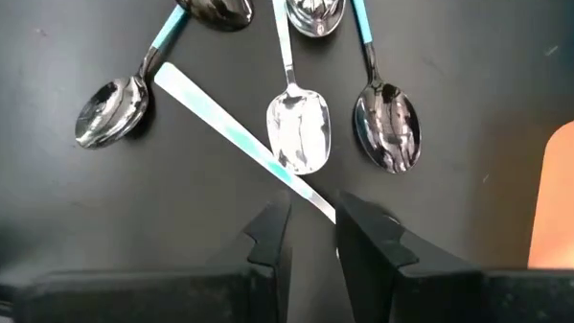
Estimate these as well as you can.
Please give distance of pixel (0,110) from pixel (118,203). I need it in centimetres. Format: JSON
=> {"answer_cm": 10.8}
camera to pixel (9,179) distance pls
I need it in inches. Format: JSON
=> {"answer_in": 8.6}
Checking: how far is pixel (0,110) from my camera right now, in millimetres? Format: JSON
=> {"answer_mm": 213}
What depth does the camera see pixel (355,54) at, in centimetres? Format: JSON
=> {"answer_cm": 18.3}
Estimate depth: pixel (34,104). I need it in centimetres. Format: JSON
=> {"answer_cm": 21.0}
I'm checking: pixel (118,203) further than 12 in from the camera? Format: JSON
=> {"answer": false}
